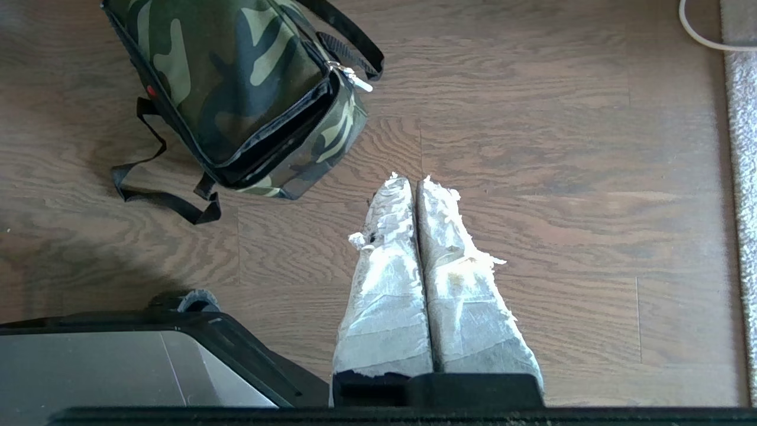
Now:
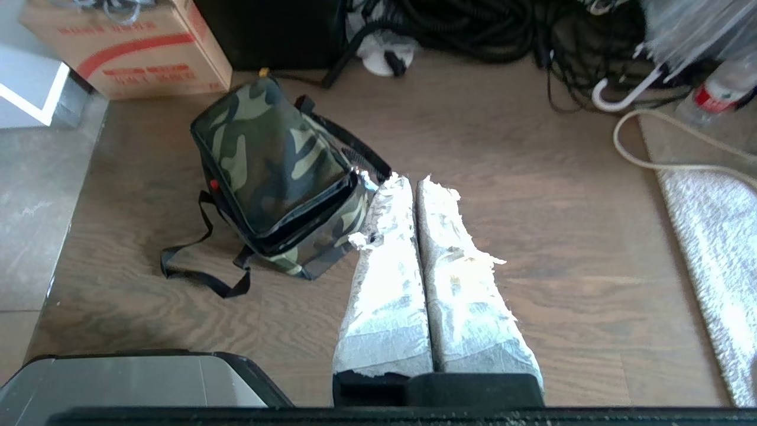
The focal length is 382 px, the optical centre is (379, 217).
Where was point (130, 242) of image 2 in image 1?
[73, 157]
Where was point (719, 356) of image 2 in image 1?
[745, 279]
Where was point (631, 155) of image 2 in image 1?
[698, 33]
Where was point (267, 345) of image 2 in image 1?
[250, 272]
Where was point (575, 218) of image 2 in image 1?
[610, 119]
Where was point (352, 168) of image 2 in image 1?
[332, 67]
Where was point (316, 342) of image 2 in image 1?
[304, 269]
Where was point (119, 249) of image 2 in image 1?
[62, 167]
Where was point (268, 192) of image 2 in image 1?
[222, 105]
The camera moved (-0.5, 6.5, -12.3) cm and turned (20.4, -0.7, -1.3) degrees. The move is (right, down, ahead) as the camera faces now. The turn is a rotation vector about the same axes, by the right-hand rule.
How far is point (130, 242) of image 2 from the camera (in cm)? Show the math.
Match in image 1: (73, 157)
Lens distortion: small
Corrected for the turn = (73, 157) rotated by (-20.4, 0.7, 1.3) degrees = (79, 287)
Shift in x = 79 - 130 = -51 px
Pixels from centre = 79 - 379 = -300 px
Depth = (focal length * move right - pixels from centre * move ahead) / shift = (382 * (-0.5) - (-300) * (-12.3)) / (-51) = (-191 - 3690) / (-51) = -3881 / (-51) = 76.1 cm
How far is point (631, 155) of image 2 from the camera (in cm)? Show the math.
Match in image 1: (698, 33)
Lens distortion: small
Corrected for the turn = (698, 33) rotated by (-20.4, 0.7, 1.3) degrees = (678, 187)
Shift in x = 678 - 631 = 47 px
Pixels from centre = 678 - 379 = 299 px
Depth = (focal length * move right - pixels from centre * move ahead) / shift = (382 * (-0.5) - 299 * (-12.3)) / 47 = (-191 - (-3677.7)) / 47 = 3486.7 / 47 = 74.2 cm
